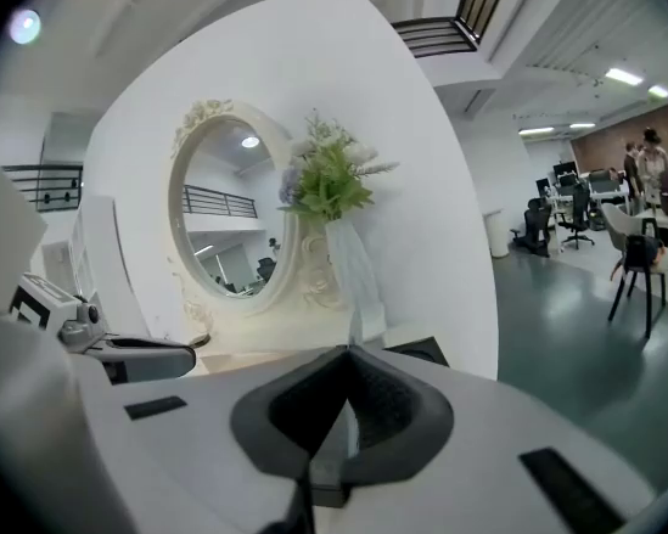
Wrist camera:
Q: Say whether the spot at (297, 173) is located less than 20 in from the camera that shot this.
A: Yes
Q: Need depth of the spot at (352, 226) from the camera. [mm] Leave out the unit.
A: 335
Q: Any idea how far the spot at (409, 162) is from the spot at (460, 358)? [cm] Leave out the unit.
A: 54.3
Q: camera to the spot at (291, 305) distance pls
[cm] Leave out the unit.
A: 48.6
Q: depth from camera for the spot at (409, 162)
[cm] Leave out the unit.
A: 36.7
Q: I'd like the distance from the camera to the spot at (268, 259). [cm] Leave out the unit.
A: 51.1
